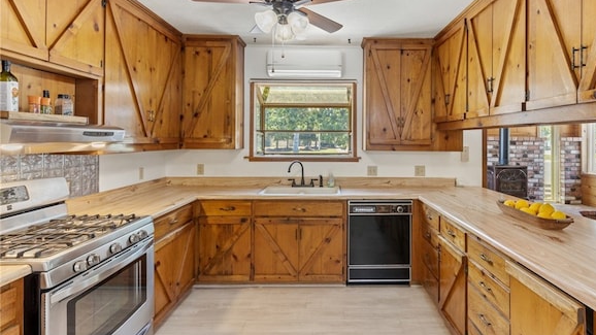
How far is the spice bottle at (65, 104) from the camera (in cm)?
186.3
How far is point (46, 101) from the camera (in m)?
1.747
